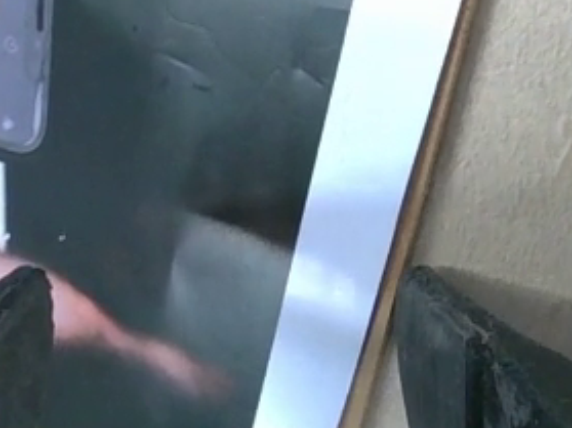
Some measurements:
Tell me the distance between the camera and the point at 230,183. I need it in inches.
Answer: Roughly 6.3 in from the viewpoint.
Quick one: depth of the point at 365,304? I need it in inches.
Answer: The camera is 6.1 in from the point at 365,304.
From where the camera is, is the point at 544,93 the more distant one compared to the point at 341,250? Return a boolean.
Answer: false
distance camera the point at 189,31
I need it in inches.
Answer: The depth is 6.0 in.
